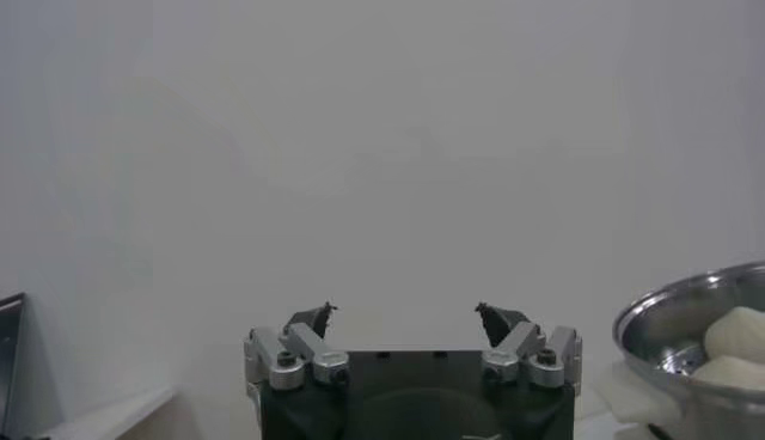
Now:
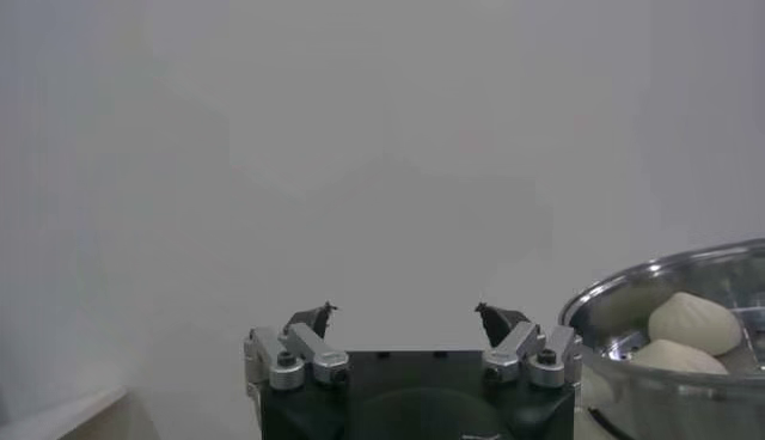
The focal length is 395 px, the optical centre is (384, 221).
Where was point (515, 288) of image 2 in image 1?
[557, 297]
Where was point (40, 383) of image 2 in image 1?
[96, 381]
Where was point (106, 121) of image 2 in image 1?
[159, 133]
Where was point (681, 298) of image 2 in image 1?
[742, 312]
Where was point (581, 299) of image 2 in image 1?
[634, 310]
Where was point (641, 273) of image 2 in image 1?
[698, 284]
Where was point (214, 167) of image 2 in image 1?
[259, 177]
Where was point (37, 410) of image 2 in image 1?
[94, 407]
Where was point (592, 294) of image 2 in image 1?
[645, 305]
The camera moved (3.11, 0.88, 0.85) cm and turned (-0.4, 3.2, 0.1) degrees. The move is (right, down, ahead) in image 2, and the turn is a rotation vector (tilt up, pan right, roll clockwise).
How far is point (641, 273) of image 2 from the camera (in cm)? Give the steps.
In image 1: (698, 284)
Lens distortion: small
Without the rotation = (698, 284) rotated by (0.4, -3.2, -0.1) degrees = (663, 278)
Shift in x = 663 - 641 = 22 px
Pixels from centre = 663 - 384 = 279 px
Depth = (focal length × move right - pixels from centre × move ahead) / shift = (395 × 3.11 - 279 × 0.85) / 22 = (1228.45 - 237.15) / 22 = 991.3 / 22 = 45.1 cm
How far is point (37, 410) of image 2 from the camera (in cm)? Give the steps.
In image 1: (94, 407)
Lens distortion: small
Without the rotation = (94, 407) rotated by (0.4, -3.2, -0.1) degrees = (60, 412)
Shift in x = 60 - 37 = 23 px
Pixels from centre = 60 - 384 = -324 px
Depth = (focal length × move right - pixels from centre × move ahead) / shift = (395 × 3.11 - (-324) × 0.85) / 23 = (1228.45 - (-275.4)) / 23 = 1503.85 / 23 = 65.4 cm
